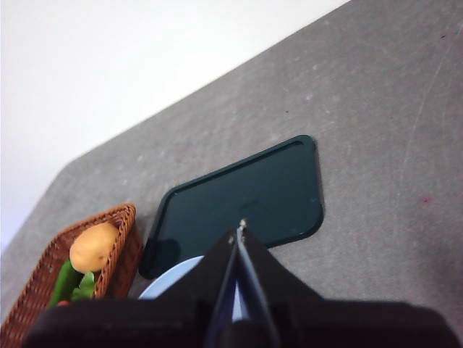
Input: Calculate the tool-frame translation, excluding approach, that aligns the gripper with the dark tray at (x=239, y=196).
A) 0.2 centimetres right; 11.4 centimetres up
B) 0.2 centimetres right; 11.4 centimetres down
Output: B
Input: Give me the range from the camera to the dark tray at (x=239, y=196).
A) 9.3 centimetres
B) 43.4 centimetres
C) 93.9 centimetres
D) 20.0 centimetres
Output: B
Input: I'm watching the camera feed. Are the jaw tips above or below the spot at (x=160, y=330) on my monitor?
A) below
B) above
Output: B
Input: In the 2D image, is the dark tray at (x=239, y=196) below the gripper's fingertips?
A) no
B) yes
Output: A
